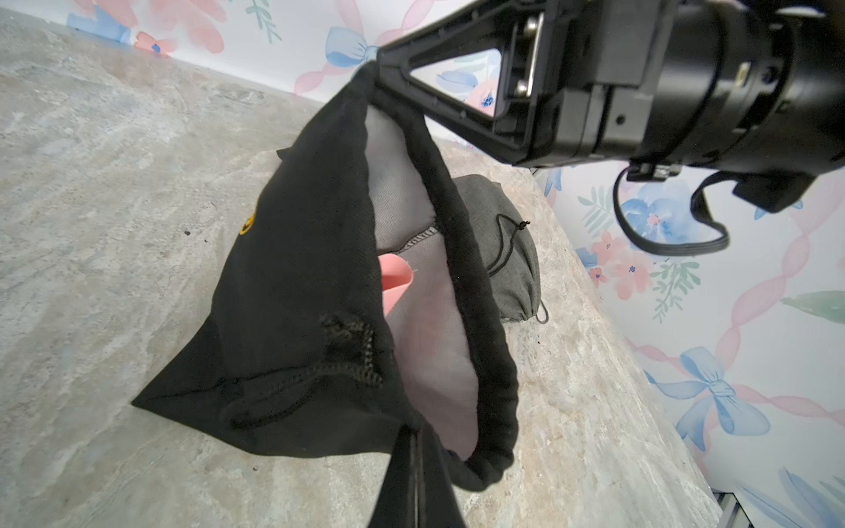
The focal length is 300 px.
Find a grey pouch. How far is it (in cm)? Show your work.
Location: (497, 222)
Edges: (481, 176), (530, 317)
Size in the image = sqrt((530 - 481)**2 + (317 - 176)**2) = 149 px
Physical size ~ 20.9 cm
Distance from the camera = focal length * physical size / size in the image = 300 * 20.9 / 149 = 42.1 cm
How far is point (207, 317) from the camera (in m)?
0.245
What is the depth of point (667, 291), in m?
0.582
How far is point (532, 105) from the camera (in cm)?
13.0
